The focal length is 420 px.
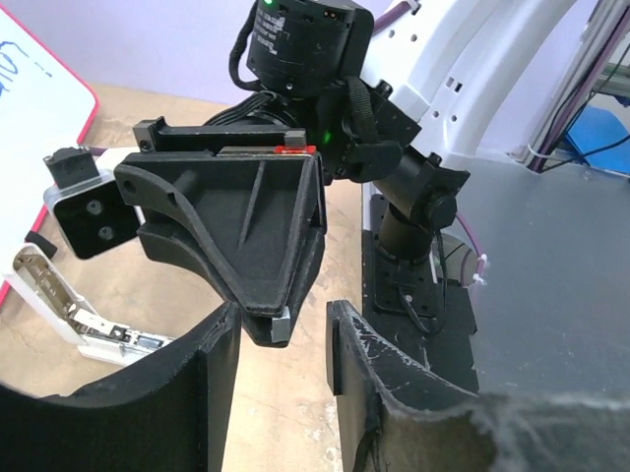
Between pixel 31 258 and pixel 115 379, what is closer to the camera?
pixel 115 379

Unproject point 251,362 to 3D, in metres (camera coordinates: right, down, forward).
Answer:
(-0.060, 0.118, 0.394)

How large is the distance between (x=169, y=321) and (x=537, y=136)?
2.099 feet

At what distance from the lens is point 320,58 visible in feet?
0.82

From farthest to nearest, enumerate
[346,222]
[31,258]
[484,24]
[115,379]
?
[346,222] > [484,24] > [31,258] > [115,379]

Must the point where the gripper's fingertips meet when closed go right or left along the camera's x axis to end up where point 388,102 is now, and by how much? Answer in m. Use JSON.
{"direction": "right", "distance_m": 0.061}

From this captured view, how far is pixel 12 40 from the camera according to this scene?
53.6 centimetres

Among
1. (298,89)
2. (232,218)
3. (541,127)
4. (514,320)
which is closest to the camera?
(232,218)

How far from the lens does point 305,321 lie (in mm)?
438

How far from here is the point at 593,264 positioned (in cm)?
56.5

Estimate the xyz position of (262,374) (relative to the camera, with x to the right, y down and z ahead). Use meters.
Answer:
(-0.049, 0.127, 0.388)

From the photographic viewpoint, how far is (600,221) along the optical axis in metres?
0.64

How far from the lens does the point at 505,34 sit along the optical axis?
0.34 metres

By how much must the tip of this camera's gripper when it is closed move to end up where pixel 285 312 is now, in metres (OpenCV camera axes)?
(-0.001, 0.001, 0.004)

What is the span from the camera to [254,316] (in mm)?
150

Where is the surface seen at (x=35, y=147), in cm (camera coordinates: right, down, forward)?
(-32.5, -10.3, 48.5)

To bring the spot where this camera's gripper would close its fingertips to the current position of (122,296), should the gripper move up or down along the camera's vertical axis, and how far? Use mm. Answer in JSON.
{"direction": "down", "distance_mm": 35}

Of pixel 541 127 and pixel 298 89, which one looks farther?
pixel 541 127

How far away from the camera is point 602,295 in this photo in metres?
0.52

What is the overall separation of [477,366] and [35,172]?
1.698 ft

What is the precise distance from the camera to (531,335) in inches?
18.05

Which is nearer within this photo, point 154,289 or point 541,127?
point 154,289

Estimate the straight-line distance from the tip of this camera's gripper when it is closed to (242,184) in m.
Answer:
0.08

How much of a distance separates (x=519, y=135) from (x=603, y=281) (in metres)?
0.29

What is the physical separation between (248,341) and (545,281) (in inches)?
14.69

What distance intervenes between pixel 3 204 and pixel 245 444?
1.084ft

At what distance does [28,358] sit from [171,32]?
0.52 metres
